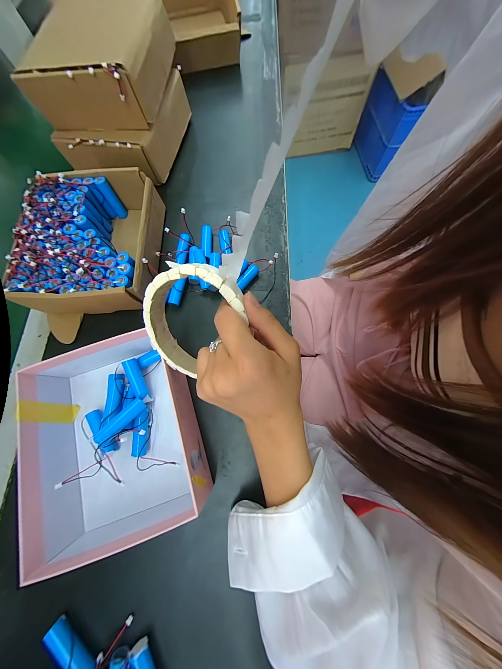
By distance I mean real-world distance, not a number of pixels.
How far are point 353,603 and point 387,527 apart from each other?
0.087 meters

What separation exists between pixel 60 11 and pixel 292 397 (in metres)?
0.520

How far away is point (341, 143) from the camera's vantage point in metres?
1.350

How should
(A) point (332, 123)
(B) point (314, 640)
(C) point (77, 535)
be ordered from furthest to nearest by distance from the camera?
(A) point (332, 123) → (C) point (77, 535) → (B) point (314, 640)

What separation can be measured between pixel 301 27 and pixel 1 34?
123.9 cm

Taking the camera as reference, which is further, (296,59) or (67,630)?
(296,59)

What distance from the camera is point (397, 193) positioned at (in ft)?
0.868

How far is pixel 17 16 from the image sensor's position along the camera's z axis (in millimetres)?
240

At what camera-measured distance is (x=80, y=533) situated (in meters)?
0.198

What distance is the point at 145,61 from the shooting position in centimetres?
24.8

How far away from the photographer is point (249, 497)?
21.1 centimetres

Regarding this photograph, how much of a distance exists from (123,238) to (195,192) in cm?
12.8

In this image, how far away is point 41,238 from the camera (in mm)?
230

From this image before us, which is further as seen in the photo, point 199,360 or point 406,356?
point 406,356

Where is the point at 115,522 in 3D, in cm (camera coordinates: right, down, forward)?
(-13.1, 18.2, 20.5)

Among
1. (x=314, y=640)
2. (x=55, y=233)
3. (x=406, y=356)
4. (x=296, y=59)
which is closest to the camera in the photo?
(x=314, y=640)

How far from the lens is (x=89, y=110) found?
0.258 meters

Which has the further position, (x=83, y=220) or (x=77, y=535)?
(x=83, y=220)

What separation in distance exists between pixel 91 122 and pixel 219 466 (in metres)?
0.447

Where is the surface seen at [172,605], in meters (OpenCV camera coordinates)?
(-0.076, 0.263, 0.205)

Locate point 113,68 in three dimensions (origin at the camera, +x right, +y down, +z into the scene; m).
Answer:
(-0.143, -0.277, 0.220)

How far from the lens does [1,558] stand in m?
0.202

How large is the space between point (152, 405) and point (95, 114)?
36.3 centimetres
